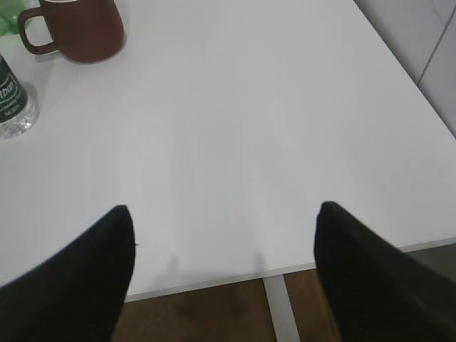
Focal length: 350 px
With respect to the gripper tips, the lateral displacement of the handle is 19.8 cm to the left.
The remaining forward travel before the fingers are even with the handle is 29.5 cm.
